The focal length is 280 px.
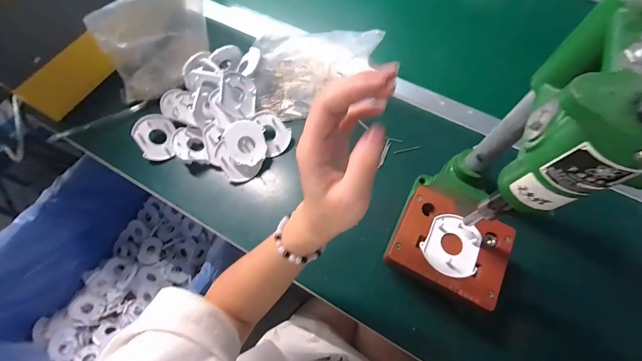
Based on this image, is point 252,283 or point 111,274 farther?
point 111,274

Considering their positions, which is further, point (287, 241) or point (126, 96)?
point (126, 96)

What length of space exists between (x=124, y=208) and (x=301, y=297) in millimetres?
565

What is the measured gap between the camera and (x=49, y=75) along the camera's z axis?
1.535 ft

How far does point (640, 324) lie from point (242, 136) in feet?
2.08

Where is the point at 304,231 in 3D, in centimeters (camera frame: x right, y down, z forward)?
(-1.3, 4.0, 22.0)

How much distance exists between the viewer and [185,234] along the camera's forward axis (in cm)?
80.2

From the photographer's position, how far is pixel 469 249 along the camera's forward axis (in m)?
0.32

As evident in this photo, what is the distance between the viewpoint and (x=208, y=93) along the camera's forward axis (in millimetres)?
432

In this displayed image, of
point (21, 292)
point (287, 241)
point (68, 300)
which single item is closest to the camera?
point (287, 241)

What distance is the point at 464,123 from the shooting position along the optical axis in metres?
0.46

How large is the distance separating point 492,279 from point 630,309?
29.9 centimetres

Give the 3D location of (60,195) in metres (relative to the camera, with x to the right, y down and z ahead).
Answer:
(-0.582, 0.034, 0.628)

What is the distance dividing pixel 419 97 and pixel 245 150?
0.31 m

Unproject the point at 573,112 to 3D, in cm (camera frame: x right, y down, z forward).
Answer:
(12.9, -3.5, 14.4)

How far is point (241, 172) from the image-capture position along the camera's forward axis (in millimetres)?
429

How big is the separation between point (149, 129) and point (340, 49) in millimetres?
353

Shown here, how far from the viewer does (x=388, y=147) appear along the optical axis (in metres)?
0.45

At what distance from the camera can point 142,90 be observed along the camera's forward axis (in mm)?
488

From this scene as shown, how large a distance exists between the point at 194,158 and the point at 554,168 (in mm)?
426

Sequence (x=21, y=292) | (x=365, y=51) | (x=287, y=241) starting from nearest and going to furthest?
1. (x=287, y=241)
2. (x=365, y=51)
3. (x=21, y=292)

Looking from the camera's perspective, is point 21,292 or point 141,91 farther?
point 21,292

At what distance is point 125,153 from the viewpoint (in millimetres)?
476
